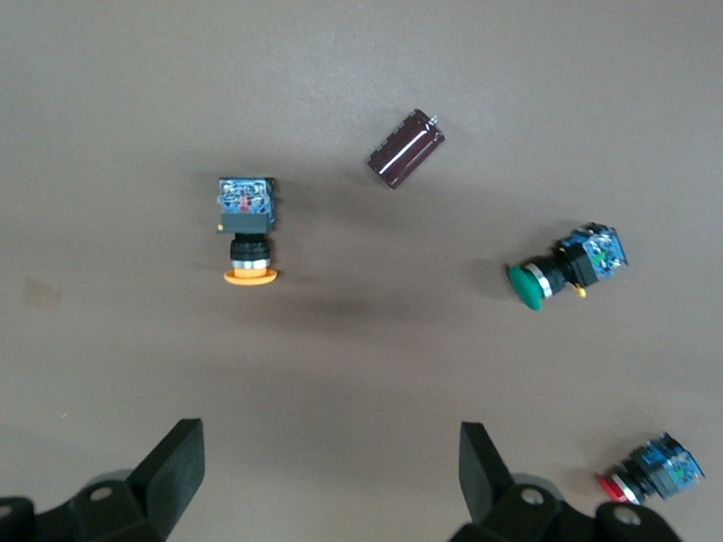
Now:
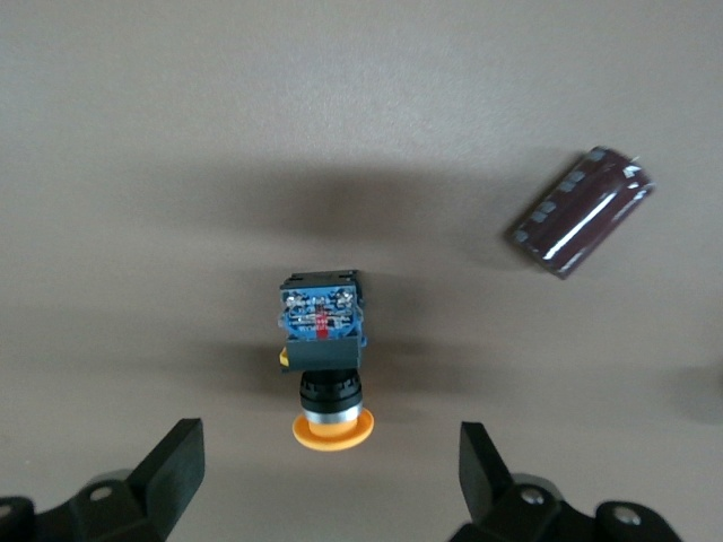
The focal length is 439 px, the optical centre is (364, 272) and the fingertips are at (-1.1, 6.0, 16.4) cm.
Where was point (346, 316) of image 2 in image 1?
[259, 199]
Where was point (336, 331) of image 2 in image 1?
[252, 208]
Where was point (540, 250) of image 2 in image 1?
[377, 168]
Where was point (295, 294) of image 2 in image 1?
[228, 183]
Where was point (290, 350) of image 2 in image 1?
[224, 219]
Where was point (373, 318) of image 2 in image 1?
[281, 210]
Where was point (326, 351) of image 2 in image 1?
[246, 220]
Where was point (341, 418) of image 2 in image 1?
[255, 265]
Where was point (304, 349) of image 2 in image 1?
[233, 218]
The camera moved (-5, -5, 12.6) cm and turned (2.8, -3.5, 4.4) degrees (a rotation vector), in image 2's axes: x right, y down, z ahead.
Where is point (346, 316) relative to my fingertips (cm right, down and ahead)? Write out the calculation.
Same point in image 1: (259, 199)
Lens distortion: small
Without the rotation = (259, 199) rotated by (-2.8, 3.5, -4.4) degrees = (283, 229)
Shift in y = 229 - 316 = -87 px
Pixels from centre = 229 - 272 = -43 px
Depth = (focal length × move down - pixels from centre × move ahead) / shift = (439 × (-5) - (-43) × 12.6) / (-87) = (-2195 - (-541.8)) / (-87) = -1653.2 / (-87) = 19.0 cm
Right of the camera = (x - centre x) × depth / focal length = (346 - 364) × 19.0 / 439 = -0.8 cm
Down from the camera = (y - centre y) × depth / focal length = (316 - 272) × 19.0 / 439 = 1.9 cm
From the fingertips = (right, down, depth) - fingertips = (-0.8, 1.9, 19.0) - (-1.1, 6.0, 16.4) = (0.3, -4.1, 2.6) cm
Would the fingertips close on that exact spot? no
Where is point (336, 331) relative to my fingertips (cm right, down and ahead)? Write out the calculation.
Same point in image 1: (252, 208)
Lens distortion: small
Without the rotation = (252, 208) rotated by (-2.8, 3.5, -4.4) degrees = (277, 238)
Shift in y = 238 - 331 = -93 px
Pixels from centre = 238 - 272 = -34 px
Depth = (focal length × move down - pixels from centre × move ahead) / shift = (439 × (-5) - (-34) × 12.6) / (-93) = (-2195 - (-428.4)) / (-93) = -1766.6 / (-93) = 19.0 cm
Right of the camera = (x - centre x) × depth / focal length = (336 - 364) × 19.0 / 439 = -1.2 cm
Down from the camera = (y - centre y) × depth / focal length = (331 - 272) × 19.0 / 439 = 2.6 cm
From the fingertips = (right, down, depth) - fingertips = (-1.2, 2.6, 19.0) - (-1.1, 6.0, 16.4) = (-0.1, -3.4, 2.6) cm
Would the fingertips close on that exact spot? no
